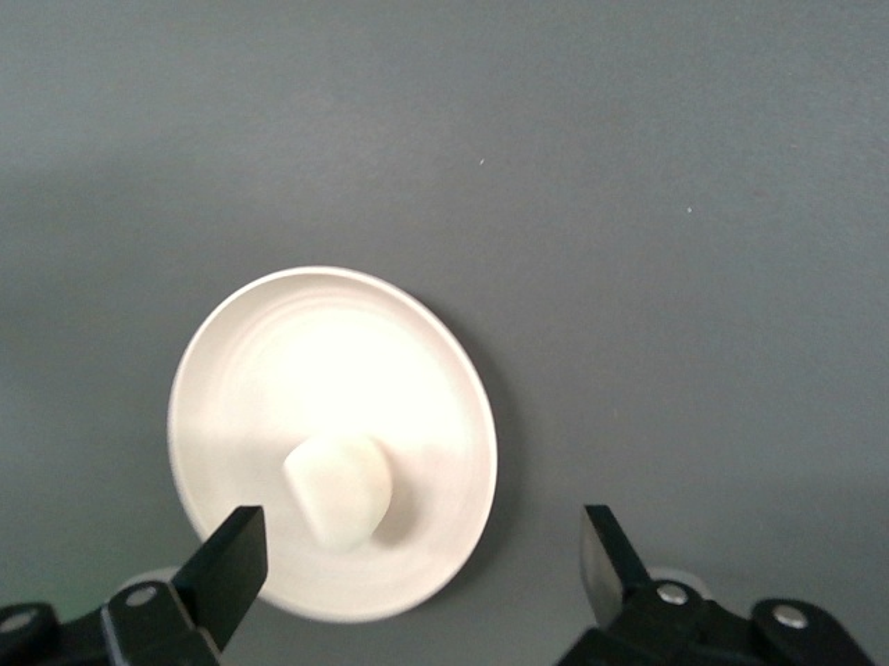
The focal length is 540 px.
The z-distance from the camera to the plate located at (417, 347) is 29.6 cm.
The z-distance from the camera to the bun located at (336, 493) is 28.8 cm.
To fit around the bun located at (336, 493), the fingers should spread 5.2 cm.
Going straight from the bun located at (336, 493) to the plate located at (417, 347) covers 9.0 cm.
